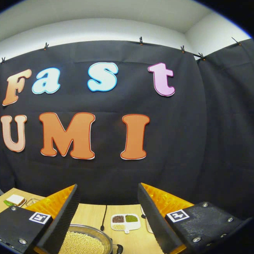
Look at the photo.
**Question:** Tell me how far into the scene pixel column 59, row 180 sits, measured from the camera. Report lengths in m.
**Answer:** 0.633 m.

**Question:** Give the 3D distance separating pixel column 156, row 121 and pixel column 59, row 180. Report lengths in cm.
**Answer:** Around 73.7 cm, point to point.

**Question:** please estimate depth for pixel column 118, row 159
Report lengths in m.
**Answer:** Its depth is about 0.693 m.

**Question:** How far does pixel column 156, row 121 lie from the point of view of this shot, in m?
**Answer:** Approximately 0.734 m.

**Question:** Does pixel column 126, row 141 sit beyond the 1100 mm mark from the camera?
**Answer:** No

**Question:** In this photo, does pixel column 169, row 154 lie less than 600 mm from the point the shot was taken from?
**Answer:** No

